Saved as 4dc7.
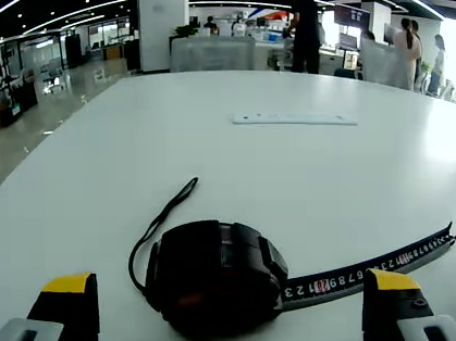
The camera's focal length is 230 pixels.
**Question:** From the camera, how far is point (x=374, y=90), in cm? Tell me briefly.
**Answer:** It's 83.1 centimeters away.

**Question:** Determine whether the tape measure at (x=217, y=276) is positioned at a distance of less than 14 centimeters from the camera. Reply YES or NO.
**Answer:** YES

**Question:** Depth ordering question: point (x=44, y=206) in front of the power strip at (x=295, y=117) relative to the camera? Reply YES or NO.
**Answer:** YES

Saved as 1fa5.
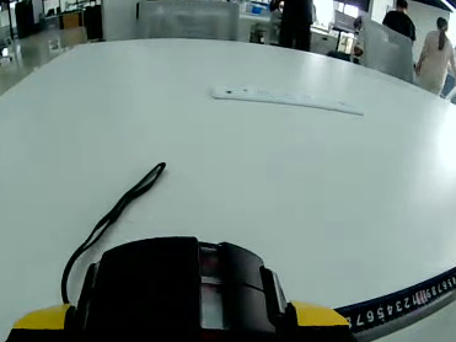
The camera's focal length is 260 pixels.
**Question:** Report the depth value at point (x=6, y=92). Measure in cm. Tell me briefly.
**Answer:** It's about 38.0 centimeters away.

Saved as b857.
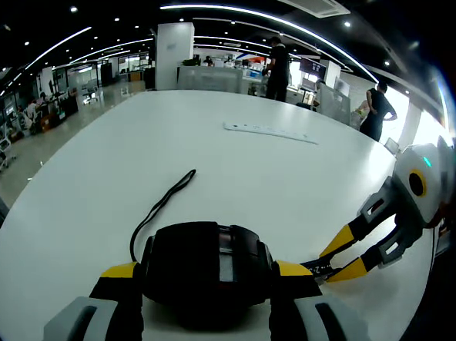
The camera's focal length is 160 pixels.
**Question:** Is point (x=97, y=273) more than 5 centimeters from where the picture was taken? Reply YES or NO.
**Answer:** YES

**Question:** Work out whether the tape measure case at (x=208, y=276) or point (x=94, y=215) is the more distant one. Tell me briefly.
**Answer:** I think point (x=94, y=215).

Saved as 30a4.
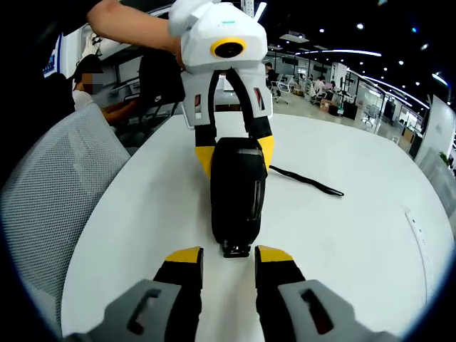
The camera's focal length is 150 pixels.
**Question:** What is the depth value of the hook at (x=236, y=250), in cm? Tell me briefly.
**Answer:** Somewhere near 12.7 centimeters.

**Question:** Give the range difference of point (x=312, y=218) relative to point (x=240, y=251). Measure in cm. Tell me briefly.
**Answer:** That's about 3.5 centimeters.

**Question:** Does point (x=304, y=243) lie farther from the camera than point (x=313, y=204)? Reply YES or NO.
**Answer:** NO

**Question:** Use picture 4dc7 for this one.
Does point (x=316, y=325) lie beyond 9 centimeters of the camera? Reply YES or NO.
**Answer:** YES

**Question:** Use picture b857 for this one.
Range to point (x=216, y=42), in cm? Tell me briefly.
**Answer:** I'd say 465.4 centimeters.

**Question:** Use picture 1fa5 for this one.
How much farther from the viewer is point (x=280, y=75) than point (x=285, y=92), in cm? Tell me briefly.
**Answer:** Around 9.2 centimeters deeper.

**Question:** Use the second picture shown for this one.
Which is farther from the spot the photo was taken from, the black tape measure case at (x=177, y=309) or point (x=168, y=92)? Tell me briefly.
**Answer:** My answer is point (x=168, y=92).

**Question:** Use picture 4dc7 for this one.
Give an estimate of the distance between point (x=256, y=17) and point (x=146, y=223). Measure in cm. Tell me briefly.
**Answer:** Around 642.0 centimeters.

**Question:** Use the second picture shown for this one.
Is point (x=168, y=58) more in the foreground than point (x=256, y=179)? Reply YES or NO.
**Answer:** NO

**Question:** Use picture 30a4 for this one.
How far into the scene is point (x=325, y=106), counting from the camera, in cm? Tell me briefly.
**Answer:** It's about 342.4 centimeters away.

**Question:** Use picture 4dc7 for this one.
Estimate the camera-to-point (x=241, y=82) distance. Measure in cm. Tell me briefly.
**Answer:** Roughly 77.1 centimeters.

